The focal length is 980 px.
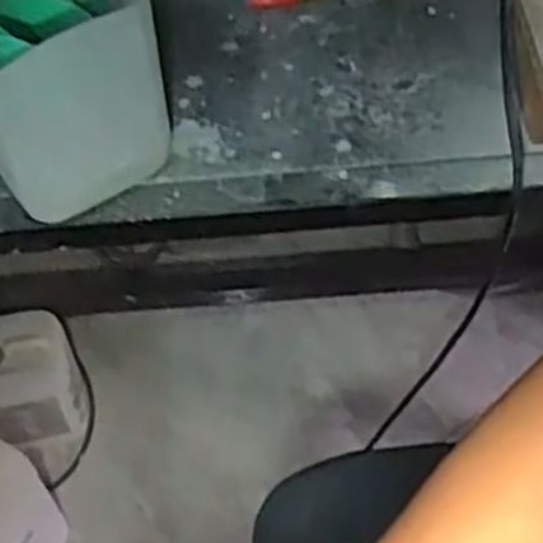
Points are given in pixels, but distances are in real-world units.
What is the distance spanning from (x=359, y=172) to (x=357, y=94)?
0.091 meters

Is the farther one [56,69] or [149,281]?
[149,281]

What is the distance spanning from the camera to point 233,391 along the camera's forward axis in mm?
1502

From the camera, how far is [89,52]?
0.713m

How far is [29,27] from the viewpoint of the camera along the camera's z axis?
2.501 ft

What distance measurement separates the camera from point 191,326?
59.51 inches

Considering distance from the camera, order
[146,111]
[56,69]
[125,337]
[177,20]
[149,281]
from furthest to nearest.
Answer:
[125,337], [149,281], [177,20], [146,111], [56,69]

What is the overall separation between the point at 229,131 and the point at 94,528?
76.8 centimetres

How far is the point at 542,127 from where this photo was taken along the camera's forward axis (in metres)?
0.833

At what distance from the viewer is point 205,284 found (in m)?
1.382

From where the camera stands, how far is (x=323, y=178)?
83.1cm

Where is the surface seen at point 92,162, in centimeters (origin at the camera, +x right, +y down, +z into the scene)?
(-14.5, -8.8, 79.0)

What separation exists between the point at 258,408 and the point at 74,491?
0.301 meters

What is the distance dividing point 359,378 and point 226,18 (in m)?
0.717

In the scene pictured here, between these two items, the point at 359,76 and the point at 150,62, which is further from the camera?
the point at 359,76

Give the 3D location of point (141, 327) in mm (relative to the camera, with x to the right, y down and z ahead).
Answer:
(-199, 86, 1502)

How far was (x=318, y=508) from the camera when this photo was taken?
0.789 meters

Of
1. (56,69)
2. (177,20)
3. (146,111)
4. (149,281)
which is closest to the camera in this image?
(56,69)

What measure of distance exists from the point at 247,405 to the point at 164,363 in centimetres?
14.3

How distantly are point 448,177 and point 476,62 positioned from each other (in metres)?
0.135

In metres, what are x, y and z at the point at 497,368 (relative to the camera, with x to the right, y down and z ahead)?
(0.343, 0.147, 1.516)

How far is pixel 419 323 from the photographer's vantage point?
4.990 feet
